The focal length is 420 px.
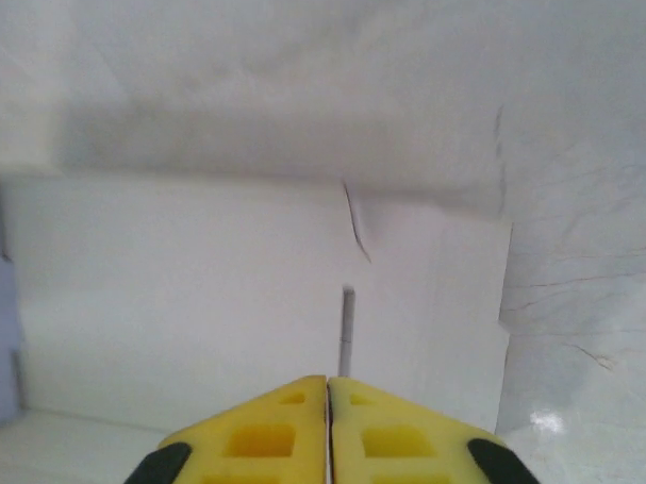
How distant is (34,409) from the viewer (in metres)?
0.247

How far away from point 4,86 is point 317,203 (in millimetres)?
189

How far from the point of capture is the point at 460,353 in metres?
0.186

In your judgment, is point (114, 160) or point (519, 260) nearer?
point (519, 260)

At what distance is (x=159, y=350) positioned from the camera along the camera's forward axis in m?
0.223

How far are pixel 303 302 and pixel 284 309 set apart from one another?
0.41 inches

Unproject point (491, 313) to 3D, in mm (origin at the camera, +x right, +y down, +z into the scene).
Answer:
(73, 31, 181)

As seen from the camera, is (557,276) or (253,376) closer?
(557,276)

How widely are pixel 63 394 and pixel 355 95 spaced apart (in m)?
0.233

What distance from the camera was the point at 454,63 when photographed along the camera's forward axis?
0.568ft

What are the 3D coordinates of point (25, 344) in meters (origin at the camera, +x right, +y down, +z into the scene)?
(-0.176, 0.060, 0.244)

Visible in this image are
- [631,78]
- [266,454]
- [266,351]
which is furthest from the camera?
[266,351]

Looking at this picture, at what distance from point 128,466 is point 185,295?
11.1cm

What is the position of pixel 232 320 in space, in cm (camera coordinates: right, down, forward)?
(-4.5, 4.0, 21.0)

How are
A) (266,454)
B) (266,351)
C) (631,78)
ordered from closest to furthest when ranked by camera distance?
(266,454) < (631,78) < (266,351)

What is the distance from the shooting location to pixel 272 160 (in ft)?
0.644

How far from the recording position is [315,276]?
0.197 meters

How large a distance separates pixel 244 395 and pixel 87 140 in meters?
0.157

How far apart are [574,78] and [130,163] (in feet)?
0.677

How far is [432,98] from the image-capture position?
0.177 meters

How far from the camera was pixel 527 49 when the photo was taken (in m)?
0.166

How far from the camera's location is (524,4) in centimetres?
16.5
